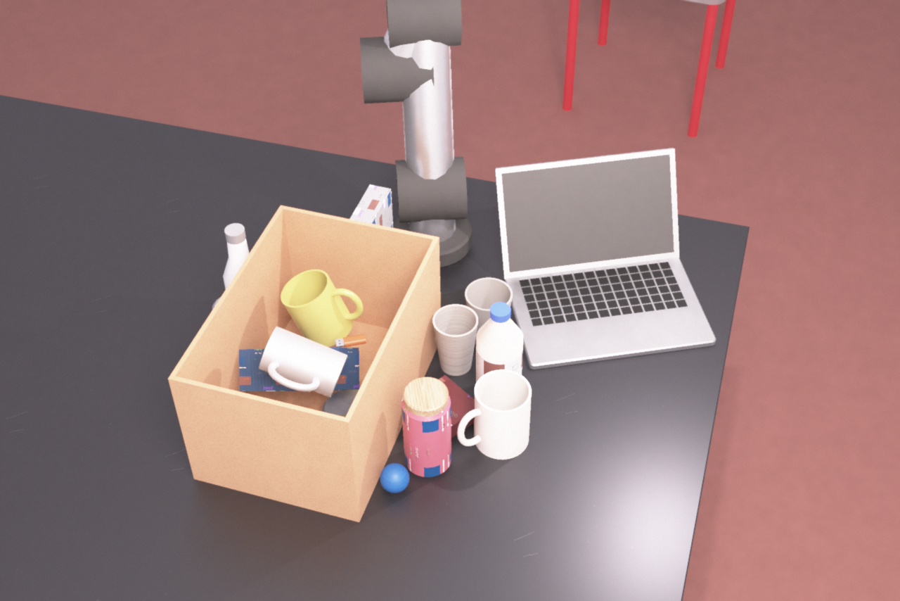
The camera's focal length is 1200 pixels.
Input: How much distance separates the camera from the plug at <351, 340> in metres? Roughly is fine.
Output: about 1.8m
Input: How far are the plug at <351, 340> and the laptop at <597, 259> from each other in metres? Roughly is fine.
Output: about 0.5m
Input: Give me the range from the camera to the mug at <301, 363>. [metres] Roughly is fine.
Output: about 1.7m
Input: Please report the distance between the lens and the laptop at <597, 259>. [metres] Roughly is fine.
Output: about 2.1m
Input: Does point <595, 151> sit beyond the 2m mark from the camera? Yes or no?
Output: yes
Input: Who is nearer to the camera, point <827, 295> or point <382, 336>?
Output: point <382, 336>
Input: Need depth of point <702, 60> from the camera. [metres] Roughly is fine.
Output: about 3.3m
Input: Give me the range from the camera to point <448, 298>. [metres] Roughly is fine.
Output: about 2.0m
